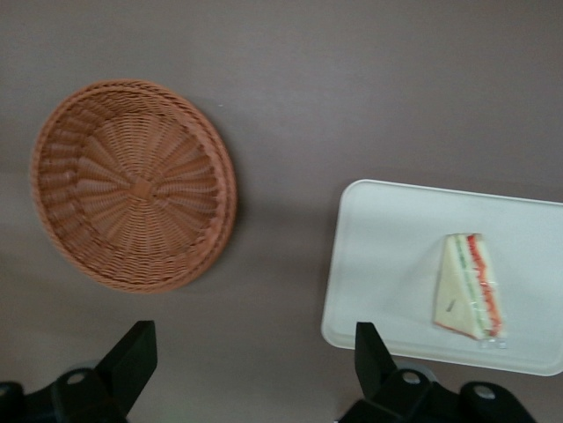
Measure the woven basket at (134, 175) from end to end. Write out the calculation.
Physical size ≈ 29.0 cm
Opposite edges: (134, 80), (134, 291)
Size in the image = 291 - 80 = 211 px
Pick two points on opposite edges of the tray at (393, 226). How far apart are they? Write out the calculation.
Physical size ≈ 26.6 cm
Opposite edges: (440, 360), (461, 192)
Size in the image = sqrt((461 - 440)^2 + (360 - 192)^2) = 169 px
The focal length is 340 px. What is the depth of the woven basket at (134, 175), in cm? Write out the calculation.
Distance from the camera = focal length * physical size / size in the image = 340 * 29.0 / 211 = 46.7 cm
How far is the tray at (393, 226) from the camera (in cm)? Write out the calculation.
Distance from the camera = focal length * physical size / size in the image = 340 * 26.6 / 169 = 53.5 cm
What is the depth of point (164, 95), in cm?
43.3
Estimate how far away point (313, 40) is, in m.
0.458
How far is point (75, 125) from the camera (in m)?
0.472
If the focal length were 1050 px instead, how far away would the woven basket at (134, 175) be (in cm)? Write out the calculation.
Distance from the camera = focal length * physical size / size in the image = 1050 * 29.0 / 211 = 144.3 cm
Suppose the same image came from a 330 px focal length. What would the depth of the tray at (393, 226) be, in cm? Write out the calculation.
Distance from the camera = focal length * physical size / size in the image = 330 * 26.6 / 169 = 51.9 cm
